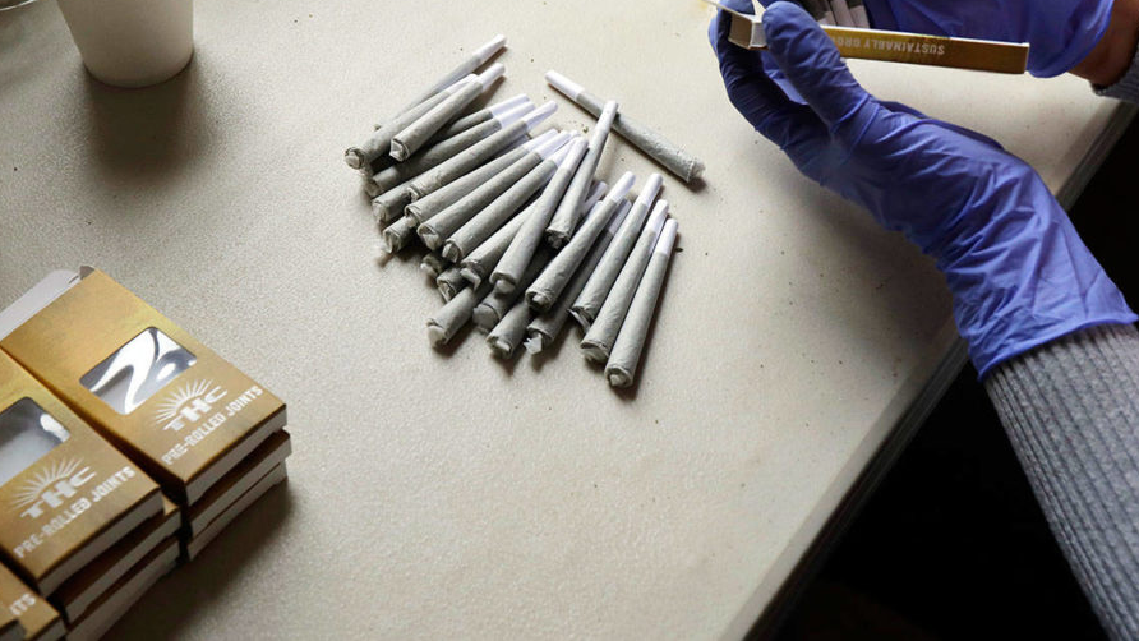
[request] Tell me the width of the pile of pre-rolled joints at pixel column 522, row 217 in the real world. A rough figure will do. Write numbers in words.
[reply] fourteen centimetres
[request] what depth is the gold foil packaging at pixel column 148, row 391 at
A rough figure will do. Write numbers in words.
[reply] forty-nine centimetres
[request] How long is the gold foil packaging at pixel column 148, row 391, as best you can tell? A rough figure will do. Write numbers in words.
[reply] eleven centimetres
